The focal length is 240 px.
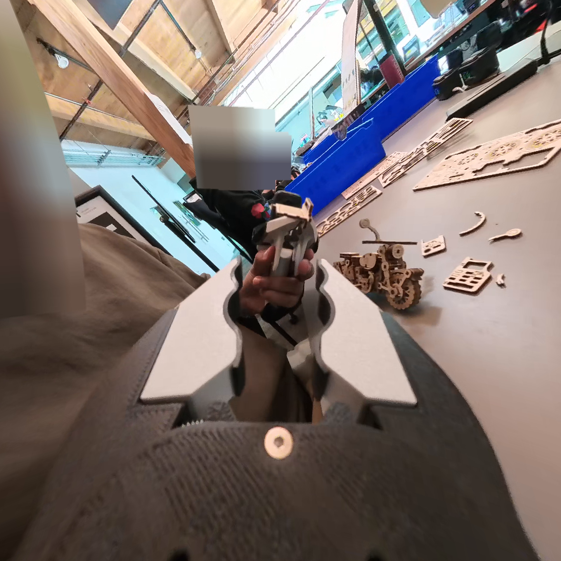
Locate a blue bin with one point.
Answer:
(343, 164)

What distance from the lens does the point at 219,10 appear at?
11.935 feet

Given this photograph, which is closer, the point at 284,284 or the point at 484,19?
the point at 284,284

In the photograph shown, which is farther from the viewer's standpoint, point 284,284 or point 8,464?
point 284,284

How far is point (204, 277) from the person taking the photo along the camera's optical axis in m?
0.50

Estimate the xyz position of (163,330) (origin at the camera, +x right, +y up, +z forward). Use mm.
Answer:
(-41, -18, 83)

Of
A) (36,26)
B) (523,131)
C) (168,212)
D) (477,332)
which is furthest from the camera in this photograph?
(36,26)

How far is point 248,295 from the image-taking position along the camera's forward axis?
340mm

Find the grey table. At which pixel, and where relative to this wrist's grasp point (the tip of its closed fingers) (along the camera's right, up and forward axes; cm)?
(485,349), offset (13.5, -6.0, 0.2)

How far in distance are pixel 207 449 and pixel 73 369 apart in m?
0.23

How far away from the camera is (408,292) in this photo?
0.21 metres

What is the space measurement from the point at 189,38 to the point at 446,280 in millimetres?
5976

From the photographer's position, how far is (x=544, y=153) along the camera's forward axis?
252mm

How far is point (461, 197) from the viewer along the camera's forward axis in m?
0.29

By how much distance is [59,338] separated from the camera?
0.22 metres

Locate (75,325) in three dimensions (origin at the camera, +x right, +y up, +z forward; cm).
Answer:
(-20.2, -4.5, 23.2)

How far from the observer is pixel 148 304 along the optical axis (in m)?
0.30

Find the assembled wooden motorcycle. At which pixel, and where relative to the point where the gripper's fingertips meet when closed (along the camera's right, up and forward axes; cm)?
(382, 273), offset (10.4, -0.7, 8.6)

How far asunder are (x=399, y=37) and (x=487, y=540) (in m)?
6.23

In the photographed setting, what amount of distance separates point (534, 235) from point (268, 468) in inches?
10.35
